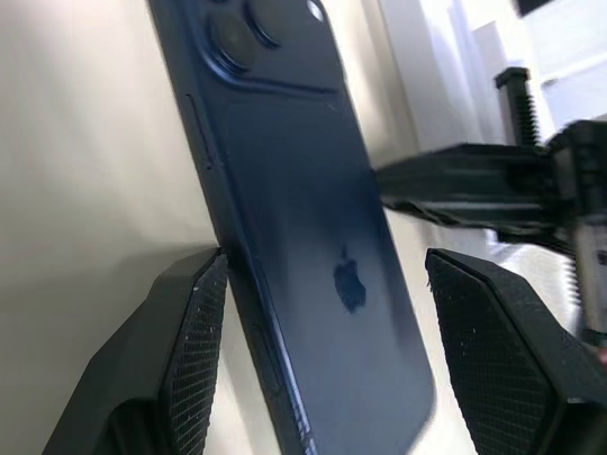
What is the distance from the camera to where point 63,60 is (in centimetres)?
8.4

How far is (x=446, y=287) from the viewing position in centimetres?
9.6

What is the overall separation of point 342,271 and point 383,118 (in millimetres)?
90

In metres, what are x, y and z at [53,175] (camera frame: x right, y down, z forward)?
(-0.045, -0.009, 0.078)

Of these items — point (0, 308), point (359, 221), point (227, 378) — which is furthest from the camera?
point (359, 221)

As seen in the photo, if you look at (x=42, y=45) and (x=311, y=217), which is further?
(x=311, y=217)

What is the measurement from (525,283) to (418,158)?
0.09 meters

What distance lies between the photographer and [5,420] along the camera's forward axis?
2.55 inches

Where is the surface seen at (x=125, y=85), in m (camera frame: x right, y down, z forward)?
(-0.039, -0.031, 0.095)

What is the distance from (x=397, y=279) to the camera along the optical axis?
15.3 cm

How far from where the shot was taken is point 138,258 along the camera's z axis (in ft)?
0.28

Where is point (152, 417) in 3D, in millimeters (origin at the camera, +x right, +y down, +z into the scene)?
(-21, 26, 60)

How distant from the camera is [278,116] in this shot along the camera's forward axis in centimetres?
11.8

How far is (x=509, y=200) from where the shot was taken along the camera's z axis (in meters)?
0.16

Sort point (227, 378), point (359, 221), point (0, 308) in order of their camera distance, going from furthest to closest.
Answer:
point (359, 221), point (227, 378), point (0, 308)

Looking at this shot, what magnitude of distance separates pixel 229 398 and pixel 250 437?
0.01 meters

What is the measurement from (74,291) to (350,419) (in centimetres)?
7.6

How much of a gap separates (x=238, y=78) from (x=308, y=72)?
31 millimetres

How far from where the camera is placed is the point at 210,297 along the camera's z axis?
9.1 cm

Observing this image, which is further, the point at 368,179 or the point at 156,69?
the point at 368,179

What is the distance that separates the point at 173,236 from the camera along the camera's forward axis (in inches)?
3.75
